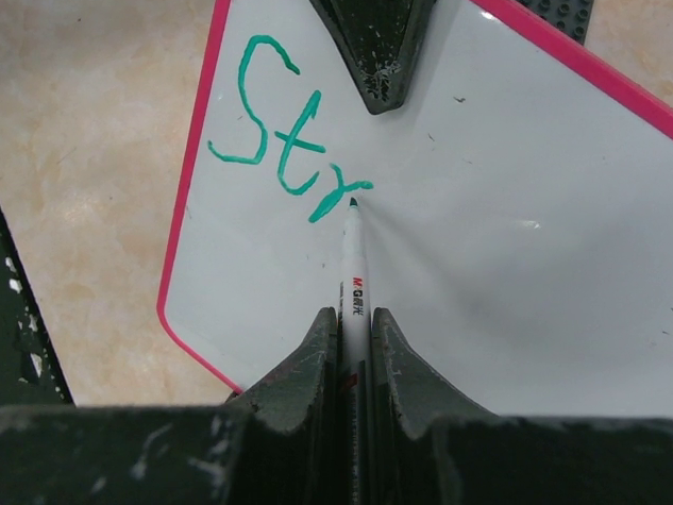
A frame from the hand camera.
Prompt: Tell me which of point (599, 179) and point (617, 472) sits nearer to the lens.
Response: point (617, 472)

Prompt: Less than 80 cm from the camera: is that where point (105, 403) is?
Response: Yes

Prompt: i need the depth for point (32, 19)
[cm] Just the number.
Response: 38.8

Prompt: Say whether point (640, 394) is located less than 6.7 cm from the camera that shot this.
Response: No

Prompt: Roughly how far is point (259, 101) from point (617, 472) in the actual scene? [cm] Just the number.
Response: 18.6

Prompt: Point (259, 101) is how far from the camera? [cm] Just the number.
Response: 19.1

Prompt: Q: distance between point (105, 403) and point (640, 394)? [cm] Just the number.
Response: 34.0

